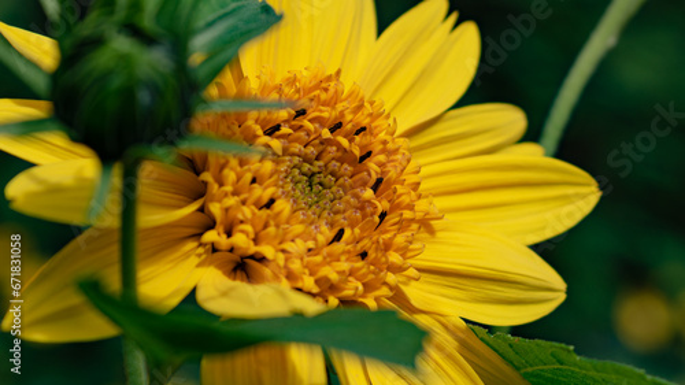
The depth of the narrow yellow petal at pixel <80, 185> is 157 mm.
The camera depth at the green leaf at pixel <260, 330> is 134 mm.
The estimated distance from the flower bud at pixel <119, 89> to the green leaf at pixel <260, 330> is 28 mm.
The camera depth at the green stem at pixel <129, 269> is 136 mm.
Seen from the camera, the flower bud lies at a depth of 134 mm.
